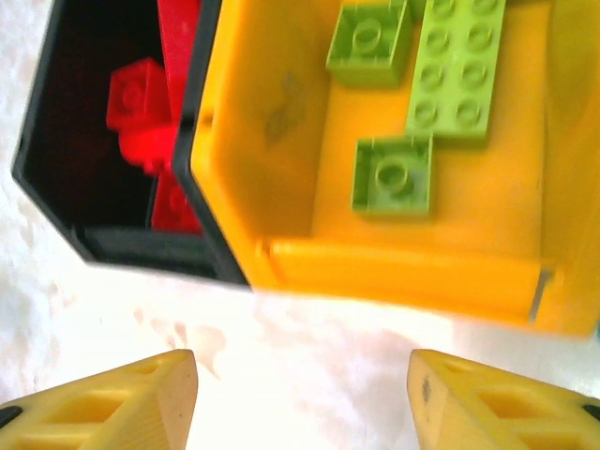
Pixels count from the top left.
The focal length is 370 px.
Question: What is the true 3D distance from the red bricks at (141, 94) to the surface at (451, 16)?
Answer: Roughly 16.2 centimeters

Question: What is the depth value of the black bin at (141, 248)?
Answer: Roughly 18.7 centimeters

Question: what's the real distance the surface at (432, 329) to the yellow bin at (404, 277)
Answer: Roughly 4.5 centimeters

